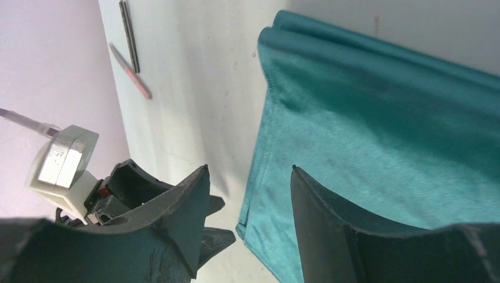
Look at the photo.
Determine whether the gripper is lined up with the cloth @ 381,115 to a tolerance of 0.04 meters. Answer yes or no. no
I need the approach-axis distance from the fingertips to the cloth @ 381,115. 2.3 centimeters more.
